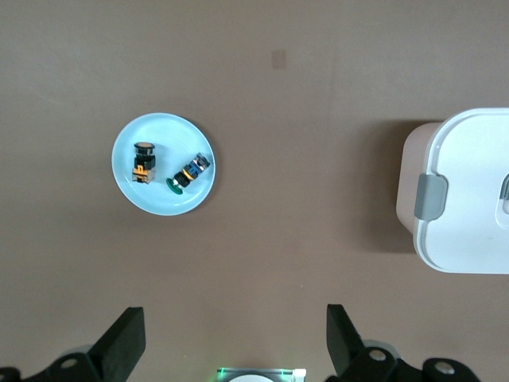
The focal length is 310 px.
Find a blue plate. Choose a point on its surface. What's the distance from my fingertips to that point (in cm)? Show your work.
Where the fingertips would meet: pixel (237, 311), depth ≈ 16.4 cm
Blue plate: pixel (177, 139), depth ≈ 55.6 cm
Forward = object depth − fingertip depth = 55.6 − 16.4 = 39.2 cm
Right of the fingertips ≈ -13.3 cm
Down from the fingertips ≈ -16.1 cm
Distance = √(forward² + right² + down²) = √(39.2² + (-13.3)² + (-16.1)²) = 44.4 cm
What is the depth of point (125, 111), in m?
0.55
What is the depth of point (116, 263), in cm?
62.1
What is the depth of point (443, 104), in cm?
54.2
